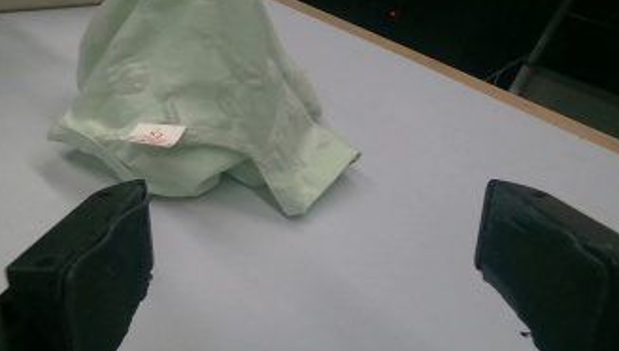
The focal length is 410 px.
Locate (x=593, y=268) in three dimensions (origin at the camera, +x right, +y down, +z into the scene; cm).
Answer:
(4.6, 1.5, 7.1)

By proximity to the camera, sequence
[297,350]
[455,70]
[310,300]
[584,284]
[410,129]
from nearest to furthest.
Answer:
1. [584,284]
2. [297,350]
3. [310,300]
4. [410,129]
5. [455,70]

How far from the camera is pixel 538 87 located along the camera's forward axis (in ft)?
5.138

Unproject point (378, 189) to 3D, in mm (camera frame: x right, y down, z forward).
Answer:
(42, 9, 257)

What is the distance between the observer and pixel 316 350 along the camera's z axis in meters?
0.163

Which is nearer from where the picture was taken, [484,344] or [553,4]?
[484,344]

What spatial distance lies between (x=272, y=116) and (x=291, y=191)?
41 mm

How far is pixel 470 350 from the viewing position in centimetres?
18.1

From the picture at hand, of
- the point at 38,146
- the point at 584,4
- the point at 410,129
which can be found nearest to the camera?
the point at 38,146

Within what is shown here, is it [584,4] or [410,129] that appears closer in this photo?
[410,129]

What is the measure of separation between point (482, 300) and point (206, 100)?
164mm

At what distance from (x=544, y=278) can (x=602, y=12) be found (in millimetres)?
1698

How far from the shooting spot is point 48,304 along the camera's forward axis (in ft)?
0.193

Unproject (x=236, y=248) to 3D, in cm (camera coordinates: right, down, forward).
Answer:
(-3.5, 3.5, 19.4)

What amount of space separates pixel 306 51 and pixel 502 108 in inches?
7.77

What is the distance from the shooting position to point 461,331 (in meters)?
0.187

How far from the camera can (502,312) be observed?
0.662ft

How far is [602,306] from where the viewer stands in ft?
0.226

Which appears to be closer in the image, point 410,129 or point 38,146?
point 38,146

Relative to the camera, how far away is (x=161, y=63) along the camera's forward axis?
0.633ft

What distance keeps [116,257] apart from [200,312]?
0.325 feet

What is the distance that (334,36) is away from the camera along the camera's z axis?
472mm

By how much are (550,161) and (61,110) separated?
1.179ft
